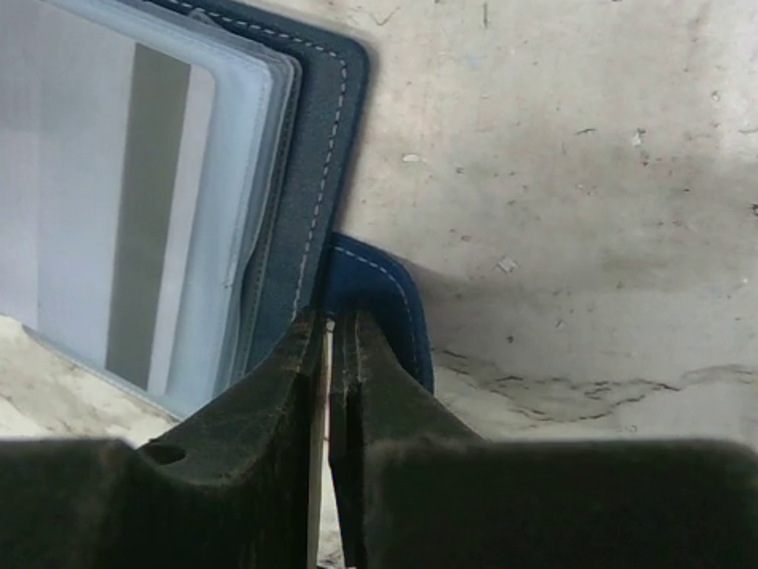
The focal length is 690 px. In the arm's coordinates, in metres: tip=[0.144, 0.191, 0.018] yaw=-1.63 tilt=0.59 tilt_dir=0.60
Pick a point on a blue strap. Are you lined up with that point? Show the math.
Blue strap: pixel (379, 298)
Where the gripper would land: (349, 305)
Offset right in the picture ≈ 0.008 m
Offset up in the picture ≈ 0.004 m
Picture right, in the arm's axes = (cos(yaw), sin(yaw)) = (cos(-1.63), sin(-1.63)) = (-0.059, -0.998)
Picture up, in the arm's axes = (-sin(yaw), cos(yaw)) = (0.998, -0.059)
Move = offset right * picture right + offset up * picture up = 0.008 * (-0.059, -0.998) + 0.004 * (0.998, -0.059) = (0.004, -0.008) m
Goal = tip + move = (0.144, 0.191) + (0.004, -0.008) = (0.148, 0.183) m
Distance to move = sqrt(0.004^2 + (-0.008)^2) = 0.009 m
Lined up (within 0.02 m)? 0.009 < 0.02, so yes
